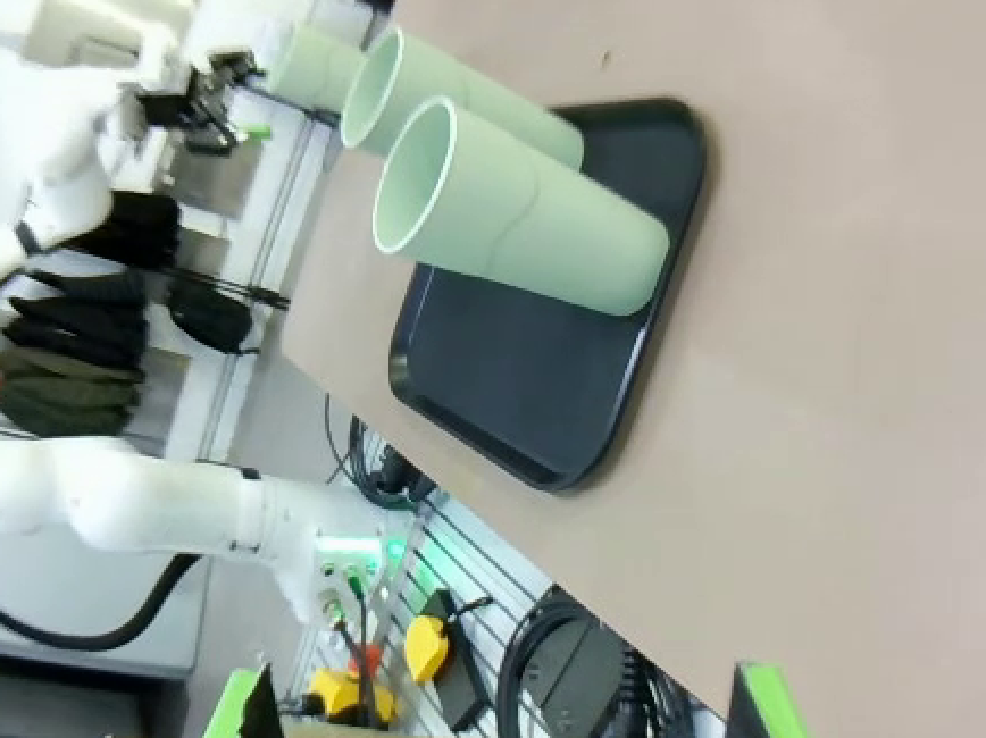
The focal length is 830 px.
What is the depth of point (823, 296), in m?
0.369
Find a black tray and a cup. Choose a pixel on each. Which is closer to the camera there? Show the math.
Black tray: at (521, 373), depth ~ 58.1 cm
Cup: at (471, 203), depth ~ 39.1 cm
Depths: 39.1 < 58.1
Closer to the camera: cup
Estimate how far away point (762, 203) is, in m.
0.413
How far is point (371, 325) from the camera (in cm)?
84.2
